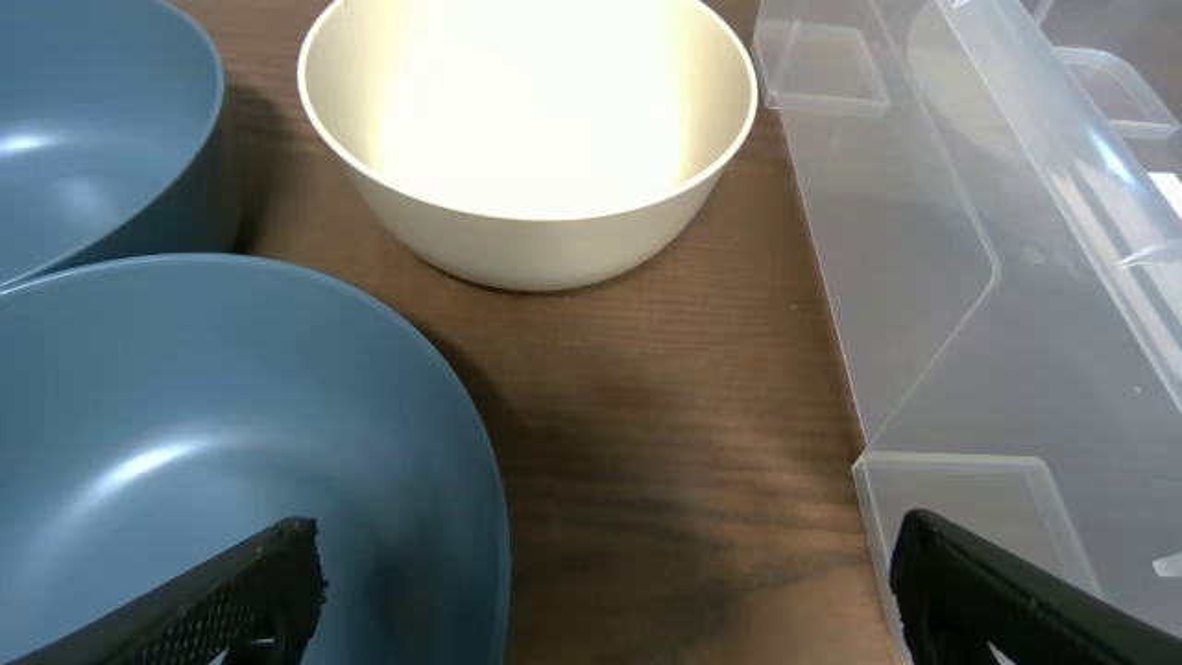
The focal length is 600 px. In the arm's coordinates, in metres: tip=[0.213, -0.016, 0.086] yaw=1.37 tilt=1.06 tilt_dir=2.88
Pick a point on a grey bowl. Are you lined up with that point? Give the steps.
Grey bowl: at (228, 399)
Going straight down, the gripper lands at: (556, 635)
Error right in the picture ≈ -0.110 m
Error up in the picture ≈ 0.064 m
Picture right, in the arm's axes = (cos(yaw), sin(yaw)) = (cos(1.37), sin(1.37)) = (0.199, 0.980)
Picture up, in the arm's axes = (-sin(yaw), cos(yaw)) = (-0.980, 0.199)
Move = error right × picture right + error up × picture up = -0.110 × (0.199, 0.980) + 0.064 × (-0.980, 0.199) = (-0.085, -0.095) m
Goal = tip + move = (0.213, -0.016) + (-0.085, -0.095) = (0.128, -0.111) m
Distance to move = √((-0.085)² + (-0.095)²) = 0.127 m
Lined up (within 0.02 m)? 0.127 ≥ 0.02, so no
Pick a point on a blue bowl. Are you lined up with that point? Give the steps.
Blue bowl: at (120, 167)
Going straight down, the gripper lands at: (556, 635)
Error right in the picture ≈ -0.199 m
Error up in the picture ≈ 0.179 m
Picture right, in the arm's axes = (cos(yaw), sin(yaw)) = (cos(1.37), sin(1.37)) = (0.199, 0.980)
Picture up, in the arm's axes = (-sin(yaw), cos(yaw)) = (-0.980, 0.199)
Move = error right × picture right + error up × picture up = -0.199 × (0.199, 0.980) + 0.179 × (-0.980, 0.199) = (-0.215, -0.159) m
Goal = tip + move = (0.213, -0.016) + (-0.215, -0.159) = (-0.002, -0.175) m
Distance to move = √((-0.215)² + (-0.159)²) = 0.267 m
Lined up (within 0.02 m)? 0.267 ≥ 0.02, so no
